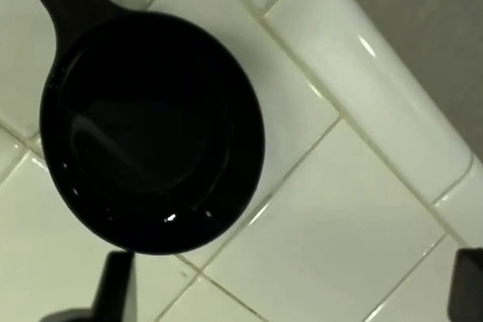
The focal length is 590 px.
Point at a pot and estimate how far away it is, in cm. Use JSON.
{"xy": [151, 133], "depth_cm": 25.8}
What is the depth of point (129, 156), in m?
0.259
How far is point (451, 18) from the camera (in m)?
1.382
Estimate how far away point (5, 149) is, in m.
0.266
